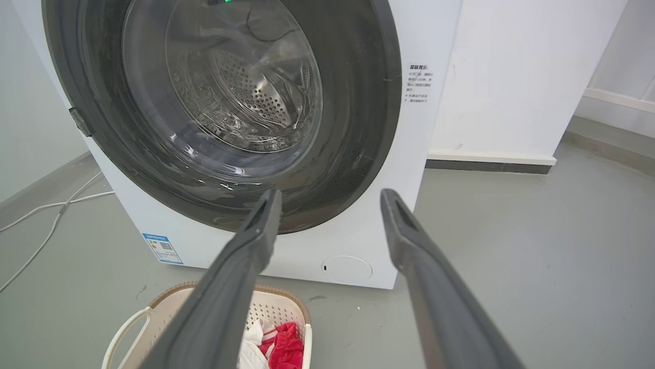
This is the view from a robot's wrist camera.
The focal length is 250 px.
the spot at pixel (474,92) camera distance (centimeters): 86.4
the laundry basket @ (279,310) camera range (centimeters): 49.4
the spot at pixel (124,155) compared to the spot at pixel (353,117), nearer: spot at pixel (353,117)
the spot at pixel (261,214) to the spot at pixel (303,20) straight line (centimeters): 26.3
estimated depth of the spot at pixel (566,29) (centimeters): 71.2
